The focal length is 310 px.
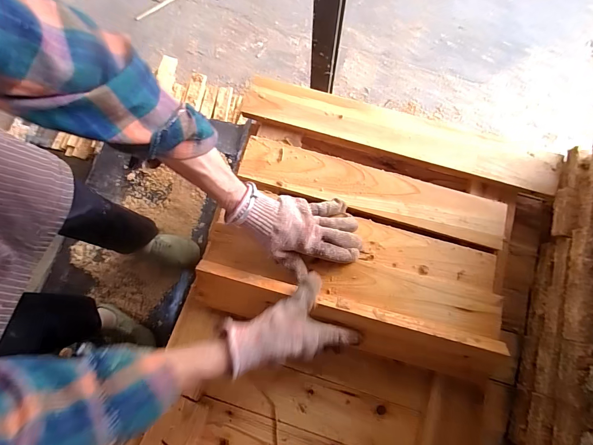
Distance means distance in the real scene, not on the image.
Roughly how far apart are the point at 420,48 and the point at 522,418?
7.057 ft

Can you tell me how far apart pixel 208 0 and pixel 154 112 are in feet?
7.389

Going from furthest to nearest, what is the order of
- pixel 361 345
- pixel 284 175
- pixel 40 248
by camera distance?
pixel 40 248 > pixel 284 175 > pixel 361 345

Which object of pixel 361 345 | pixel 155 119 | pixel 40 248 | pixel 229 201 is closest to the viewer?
pixel 155 119

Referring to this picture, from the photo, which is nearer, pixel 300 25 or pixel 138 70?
pixel 138 70

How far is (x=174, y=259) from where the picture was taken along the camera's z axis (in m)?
0.971

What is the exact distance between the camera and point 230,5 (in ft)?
6.759

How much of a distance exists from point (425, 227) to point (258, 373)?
330 mm

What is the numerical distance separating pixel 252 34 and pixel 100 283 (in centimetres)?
175.8

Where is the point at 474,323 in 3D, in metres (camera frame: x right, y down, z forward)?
(0.238, 0.135, 0.420)

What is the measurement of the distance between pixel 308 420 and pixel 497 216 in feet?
1.338

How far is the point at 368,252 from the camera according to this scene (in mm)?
458

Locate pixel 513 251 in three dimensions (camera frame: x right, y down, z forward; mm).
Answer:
(342, 46, 495)

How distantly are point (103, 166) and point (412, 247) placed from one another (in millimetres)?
1052

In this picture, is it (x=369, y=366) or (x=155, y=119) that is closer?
(x=155, y=119)

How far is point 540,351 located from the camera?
1.409 feet

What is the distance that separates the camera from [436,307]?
0.425 meters

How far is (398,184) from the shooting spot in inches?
18.97

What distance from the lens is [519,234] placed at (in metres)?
0.501

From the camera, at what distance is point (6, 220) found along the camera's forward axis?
487 millimetres

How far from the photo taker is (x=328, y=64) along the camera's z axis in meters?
0.698

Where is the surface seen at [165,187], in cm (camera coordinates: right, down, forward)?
(-44.0, -11.8, 105.2)

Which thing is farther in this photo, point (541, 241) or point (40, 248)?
point (40, 248)
